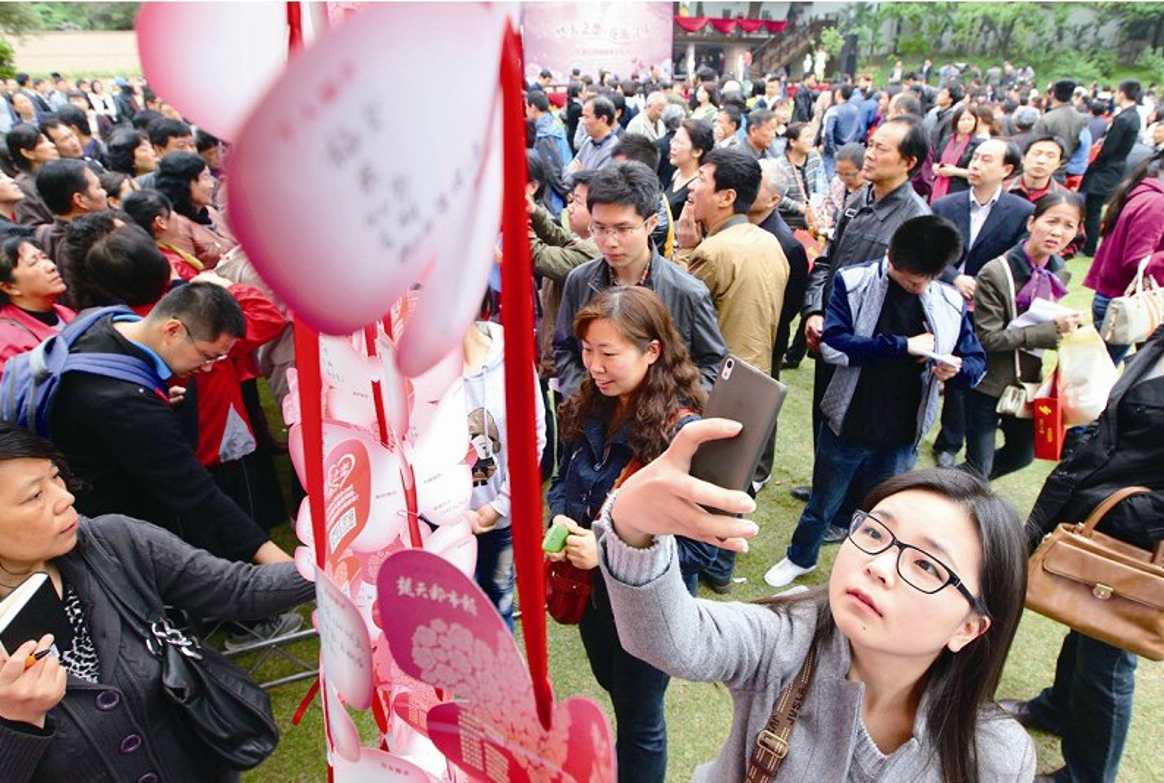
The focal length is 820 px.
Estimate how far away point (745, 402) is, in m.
0.723
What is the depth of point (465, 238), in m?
0.465
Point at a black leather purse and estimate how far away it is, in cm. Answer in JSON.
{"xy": [192, 672], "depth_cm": 122.4}
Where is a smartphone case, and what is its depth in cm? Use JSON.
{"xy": [745, 409], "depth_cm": 72.5}
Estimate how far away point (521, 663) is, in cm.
60.8
